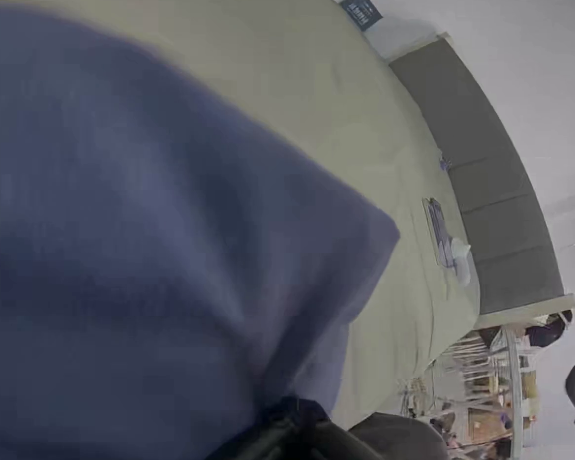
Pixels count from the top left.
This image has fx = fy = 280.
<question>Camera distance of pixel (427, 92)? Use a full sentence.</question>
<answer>The camera sees pixel (427, 92) at a depth of 92.8 centimeters.</answer>
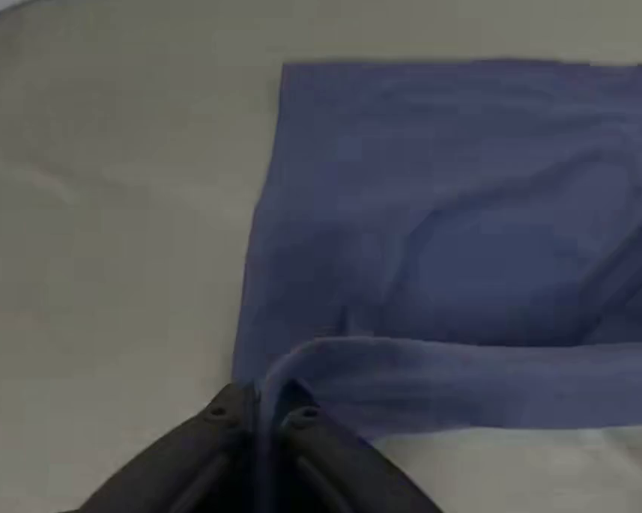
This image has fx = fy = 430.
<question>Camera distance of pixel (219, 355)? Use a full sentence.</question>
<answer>The camera sees pixel (219, 355) at a depth of 23.1 centimeters.</answer>
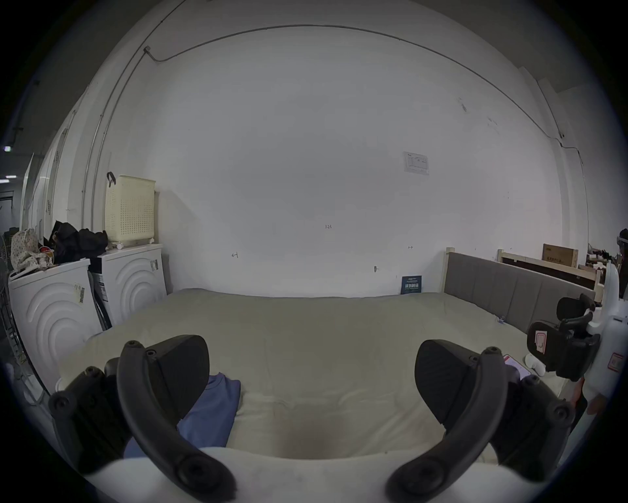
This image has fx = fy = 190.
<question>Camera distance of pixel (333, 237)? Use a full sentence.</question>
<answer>The camera sees pixel (333, 237) at a depth of 120.4 centimeters.</answer>
